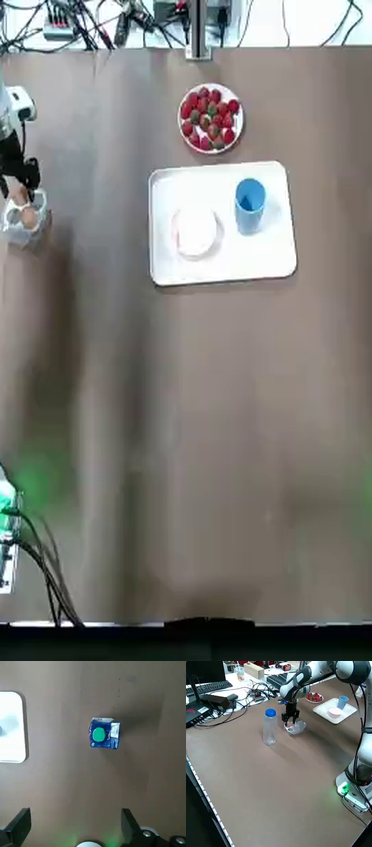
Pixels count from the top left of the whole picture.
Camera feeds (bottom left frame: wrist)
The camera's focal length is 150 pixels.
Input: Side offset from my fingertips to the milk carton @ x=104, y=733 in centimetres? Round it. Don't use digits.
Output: five centimetres right
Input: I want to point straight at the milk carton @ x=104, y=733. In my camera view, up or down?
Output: up
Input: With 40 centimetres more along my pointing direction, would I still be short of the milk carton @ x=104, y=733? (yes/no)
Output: no
